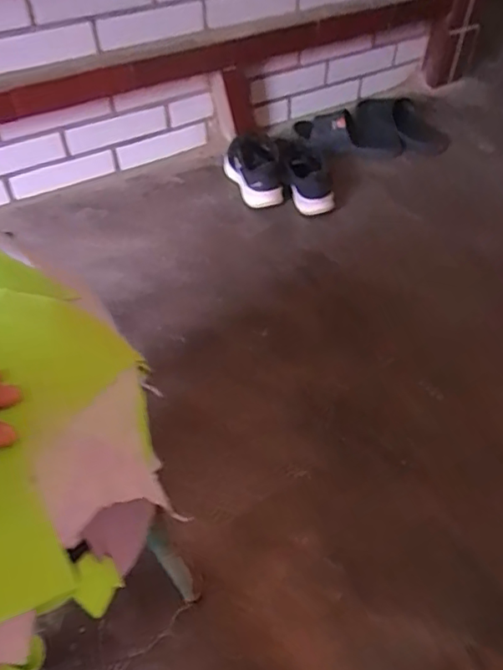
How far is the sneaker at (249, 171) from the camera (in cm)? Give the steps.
Opposite edges: (254, 134), (254, 209)
True size across the view ≈ 17.2 cm
Size in pixels = 209 - 134 = 75 px
Focal length ≈ 540 px
Distance = focal length * true size / size in pixels = 540 * 17.2 / 75 = 123.8 cm
